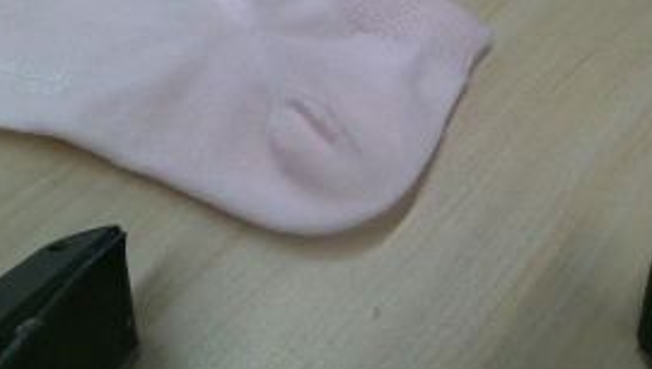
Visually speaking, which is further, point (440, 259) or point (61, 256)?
point (440, 259)

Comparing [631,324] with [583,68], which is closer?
[631,324]

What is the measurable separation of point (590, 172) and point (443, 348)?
0.052m

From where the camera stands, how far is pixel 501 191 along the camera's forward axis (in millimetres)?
112

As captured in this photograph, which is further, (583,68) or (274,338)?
(583,68)

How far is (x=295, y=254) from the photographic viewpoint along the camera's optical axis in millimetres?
106

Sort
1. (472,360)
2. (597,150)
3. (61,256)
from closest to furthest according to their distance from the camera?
(61,256)
(472,360)
(597,150)

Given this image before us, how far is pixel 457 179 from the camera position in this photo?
114mm

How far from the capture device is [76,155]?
117 mm

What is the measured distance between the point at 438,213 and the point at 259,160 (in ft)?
0.131

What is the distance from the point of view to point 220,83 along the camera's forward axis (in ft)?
0.396

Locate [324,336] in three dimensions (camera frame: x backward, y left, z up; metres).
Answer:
(-0.098, 0.000, -0.029)

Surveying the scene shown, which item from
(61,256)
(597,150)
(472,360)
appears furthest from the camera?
(597,150)

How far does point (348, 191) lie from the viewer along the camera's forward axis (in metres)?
0.112

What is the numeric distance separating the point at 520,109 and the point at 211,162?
0.234ft

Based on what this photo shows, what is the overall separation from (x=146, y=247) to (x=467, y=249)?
65 millimetres

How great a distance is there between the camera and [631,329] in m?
0.098

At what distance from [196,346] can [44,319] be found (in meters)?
0.039

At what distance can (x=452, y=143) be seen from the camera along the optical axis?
11.8cm

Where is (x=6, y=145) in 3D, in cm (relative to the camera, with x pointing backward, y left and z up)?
(-11.8, 7.2, 0.9)

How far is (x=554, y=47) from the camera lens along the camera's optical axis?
13.1cm

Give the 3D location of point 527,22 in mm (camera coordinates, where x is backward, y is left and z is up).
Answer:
(-135, -52, 41)
